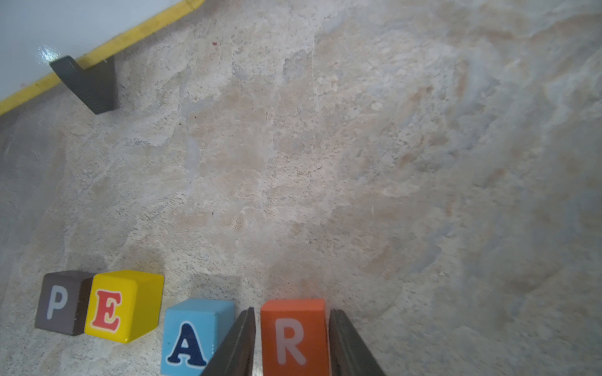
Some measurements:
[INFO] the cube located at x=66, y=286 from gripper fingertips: 14 cm
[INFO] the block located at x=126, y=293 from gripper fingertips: 9 cm
